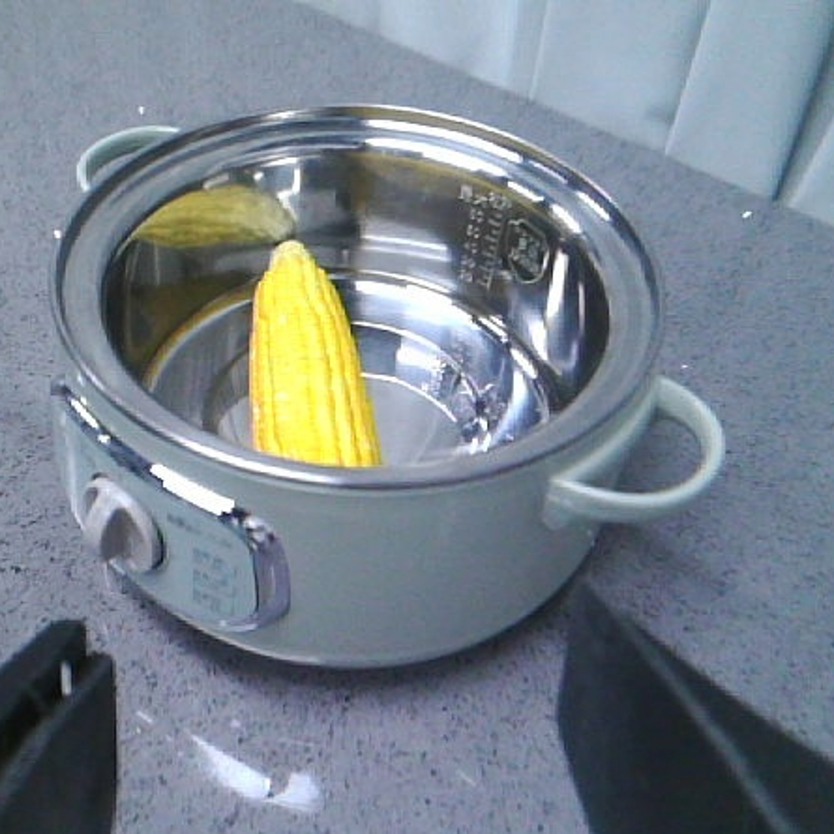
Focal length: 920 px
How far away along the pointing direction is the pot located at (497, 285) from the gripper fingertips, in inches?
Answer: Roughly 13.5 inches.
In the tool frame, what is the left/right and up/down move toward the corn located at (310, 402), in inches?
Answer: It's 0.3 inches to the left and 2.0 inches down in the gripper's frame.
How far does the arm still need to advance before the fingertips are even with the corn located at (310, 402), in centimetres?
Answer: Looks like 25.5 centimetres.
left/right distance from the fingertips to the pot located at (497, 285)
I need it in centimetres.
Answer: Looks like 8.3 centimetres to the right.
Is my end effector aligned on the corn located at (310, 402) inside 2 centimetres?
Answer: no
